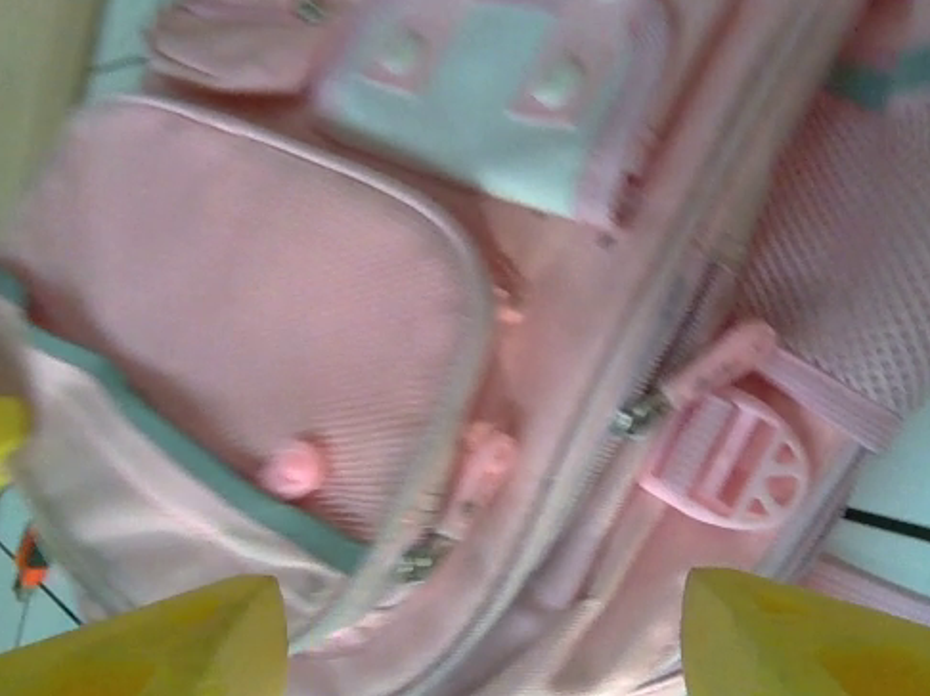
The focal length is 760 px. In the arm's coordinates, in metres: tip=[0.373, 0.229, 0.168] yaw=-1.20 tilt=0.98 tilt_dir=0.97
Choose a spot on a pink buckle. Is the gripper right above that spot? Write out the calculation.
Pink buckle: at (722, 450)
Going straight down, the gripper lands at: (840, 576)
Error right in the picture ≈ -0.011 m
Error up in the picture ≈ 0.031 m
Picture right, in the arm's axes = (cos(yaw), sin(yaw)) = (cos(-1.20), sin(-1.20)) = (0.362, -0.932)
Picture up, in the arm's axes = (-sin(yaw), cos(yaw)) = (0.932, 0.362)
Move = error right · picture right + error up · picture up = -0.011 · (0.362, -0.932) + 0.031 · (0.932, 0.362) = (0.025, 0.021) m
New position = tip + move = (0.373, 0.229) + (0.025, 0.021) = (0.398, 0.250) m
Length of the move = √(0.025² + 0.021²) = 0.033 m
Lined up (within 0.02 m)? 0.033 ≥ 0.02, so no
